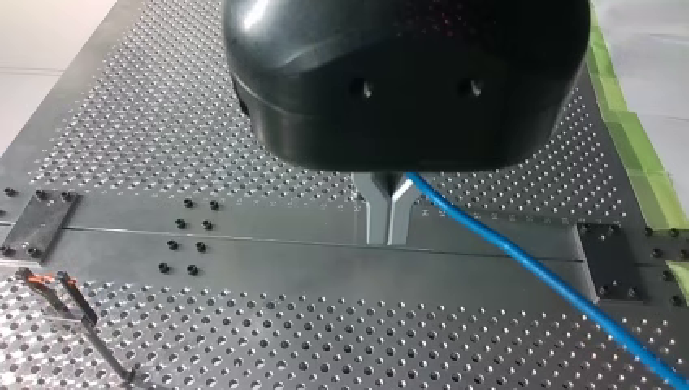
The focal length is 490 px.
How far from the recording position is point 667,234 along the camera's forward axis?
0.56m

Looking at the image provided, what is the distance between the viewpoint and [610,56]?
79.2 cm

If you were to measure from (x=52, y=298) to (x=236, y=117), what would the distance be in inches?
15.32

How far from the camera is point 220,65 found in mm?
756

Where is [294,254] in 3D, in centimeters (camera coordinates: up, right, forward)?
(-4.8, -6.0, 53.3)

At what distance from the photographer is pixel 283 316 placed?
19.13 inches

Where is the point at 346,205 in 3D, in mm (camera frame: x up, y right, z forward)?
(6, -4, 579)

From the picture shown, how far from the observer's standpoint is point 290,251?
1.760 feet

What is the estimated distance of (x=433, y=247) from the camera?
1.778 feet

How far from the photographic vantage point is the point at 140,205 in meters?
0.57

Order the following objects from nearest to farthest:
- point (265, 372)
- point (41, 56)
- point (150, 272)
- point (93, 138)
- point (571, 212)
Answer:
point (265, 372)
point (150, 272)
point (571, 212)
point (93, 138)
point (41, 56)

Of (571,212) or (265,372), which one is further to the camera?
(571,212)

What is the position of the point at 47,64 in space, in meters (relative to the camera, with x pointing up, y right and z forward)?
(0.536, -1.106, 1.811)

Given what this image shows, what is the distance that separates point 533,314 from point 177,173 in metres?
0.44

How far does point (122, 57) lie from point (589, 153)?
0.69 meters

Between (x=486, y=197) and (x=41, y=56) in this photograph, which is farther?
(x=41, y=56)

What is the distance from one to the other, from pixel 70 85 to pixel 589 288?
0.73 meters

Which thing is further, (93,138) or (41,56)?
(41,56)

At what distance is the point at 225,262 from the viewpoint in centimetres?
52.5

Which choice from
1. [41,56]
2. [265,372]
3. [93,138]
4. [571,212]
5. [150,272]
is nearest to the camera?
[265,372]

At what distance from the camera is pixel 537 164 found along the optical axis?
0.63m

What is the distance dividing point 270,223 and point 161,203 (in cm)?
13.2

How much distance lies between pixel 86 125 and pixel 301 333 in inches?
16.76
